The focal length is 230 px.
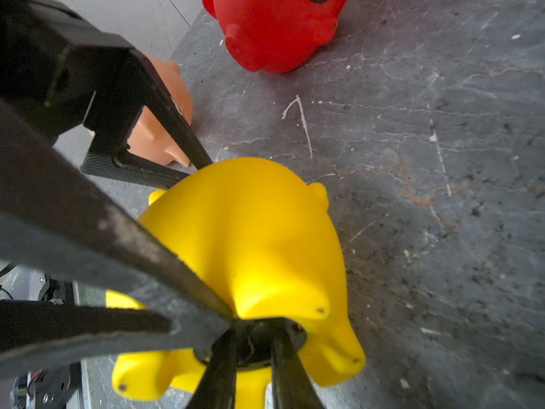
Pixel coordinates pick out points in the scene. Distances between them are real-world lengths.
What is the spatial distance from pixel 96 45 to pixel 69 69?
0.02 meters

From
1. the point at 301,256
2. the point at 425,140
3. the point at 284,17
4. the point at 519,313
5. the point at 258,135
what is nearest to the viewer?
the point at 301,256

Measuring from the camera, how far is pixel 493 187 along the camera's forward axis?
0.405ft

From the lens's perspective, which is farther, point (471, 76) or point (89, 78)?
point (471, 76)

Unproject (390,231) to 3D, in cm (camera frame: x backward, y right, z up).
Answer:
(-13.9, 6.9, -1.5)

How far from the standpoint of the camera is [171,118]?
121 mm

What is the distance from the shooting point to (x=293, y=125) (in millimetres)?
205

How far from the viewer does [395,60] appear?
0.578ft

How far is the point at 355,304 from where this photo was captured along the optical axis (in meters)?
0.13

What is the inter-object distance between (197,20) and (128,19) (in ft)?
0.45

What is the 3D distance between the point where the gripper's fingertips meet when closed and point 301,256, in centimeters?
4.4

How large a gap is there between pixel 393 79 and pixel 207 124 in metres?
0.20

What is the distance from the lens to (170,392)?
0.546 ft

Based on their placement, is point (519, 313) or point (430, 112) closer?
point (519, 313)

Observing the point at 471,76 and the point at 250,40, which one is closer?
the point at 471,76

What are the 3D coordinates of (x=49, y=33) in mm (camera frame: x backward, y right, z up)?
(-69, -72, 51)

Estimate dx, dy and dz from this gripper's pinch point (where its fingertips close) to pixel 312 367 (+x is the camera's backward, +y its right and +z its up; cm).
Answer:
(-0.4, 2.3, -1.4)

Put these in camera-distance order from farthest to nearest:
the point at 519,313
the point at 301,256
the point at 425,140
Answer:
1. the point at 425,140
2. the point at 519,313
3. the point at 301,256

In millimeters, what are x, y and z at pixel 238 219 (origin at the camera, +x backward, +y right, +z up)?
(-79, -12, -5)

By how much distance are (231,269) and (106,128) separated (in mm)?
107

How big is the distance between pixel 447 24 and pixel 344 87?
72 mm

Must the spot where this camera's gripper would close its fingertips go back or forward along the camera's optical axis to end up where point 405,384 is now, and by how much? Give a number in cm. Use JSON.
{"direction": "forward", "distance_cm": 1.8}

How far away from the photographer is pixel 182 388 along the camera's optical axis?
2.55 inches

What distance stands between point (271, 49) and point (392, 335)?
20.0cm

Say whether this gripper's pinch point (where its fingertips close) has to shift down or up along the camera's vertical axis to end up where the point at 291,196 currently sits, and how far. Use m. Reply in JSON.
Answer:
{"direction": "up", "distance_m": 0.054}

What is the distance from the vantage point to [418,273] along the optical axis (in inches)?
4.95

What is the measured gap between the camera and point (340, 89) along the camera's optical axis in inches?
7.57
